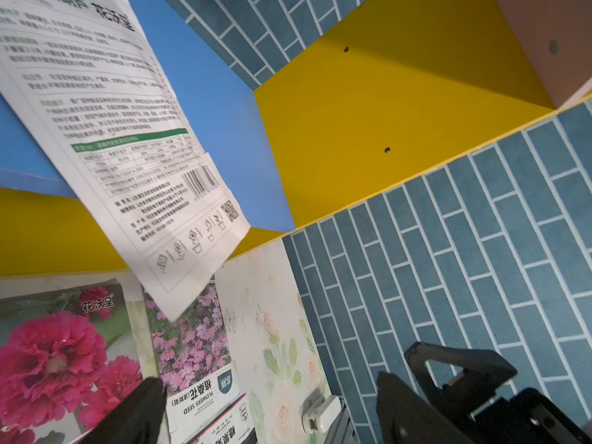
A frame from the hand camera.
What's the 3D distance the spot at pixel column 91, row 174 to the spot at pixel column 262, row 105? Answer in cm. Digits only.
28.8
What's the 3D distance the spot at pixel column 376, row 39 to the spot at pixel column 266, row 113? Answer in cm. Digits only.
15.0
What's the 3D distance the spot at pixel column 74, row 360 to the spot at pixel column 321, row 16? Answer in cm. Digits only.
64.1
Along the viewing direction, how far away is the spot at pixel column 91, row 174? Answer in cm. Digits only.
10.8
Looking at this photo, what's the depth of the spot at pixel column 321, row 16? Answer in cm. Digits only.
53.0
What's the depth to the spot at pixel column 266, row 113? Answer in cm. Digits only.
35.5
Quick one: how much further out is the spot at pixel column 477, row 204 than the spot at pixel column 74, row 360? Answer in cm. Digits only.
36.1
